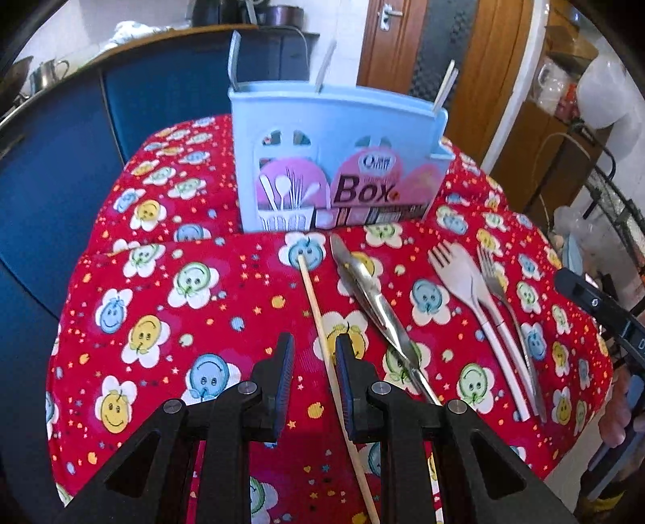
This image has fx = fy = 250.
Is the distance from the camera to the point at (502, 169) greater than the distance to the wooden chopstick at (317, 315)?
yes
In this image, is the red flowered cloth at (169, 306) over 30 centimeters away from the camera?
no
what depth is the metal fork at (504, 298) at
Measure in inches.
6.8 inches or so.
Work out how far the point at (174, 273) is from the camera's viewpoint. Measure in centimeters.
16.6 centimeters, roughly.
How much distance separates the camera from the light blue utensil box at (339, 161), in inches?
It's 6.2 inches away.
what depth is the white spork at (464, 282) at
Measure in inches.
Depth: 6.9 inches.
